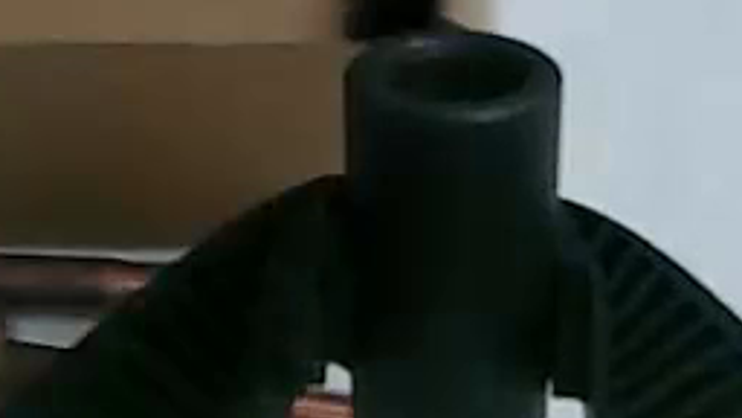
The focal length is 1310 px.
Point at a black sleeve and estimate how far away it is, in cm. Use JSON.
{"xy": [447, 210], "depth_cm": 11.2}
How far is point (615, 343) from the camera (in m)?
0.107
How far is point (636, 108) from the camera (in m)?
0.244
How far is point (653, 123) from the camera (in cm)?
24.1
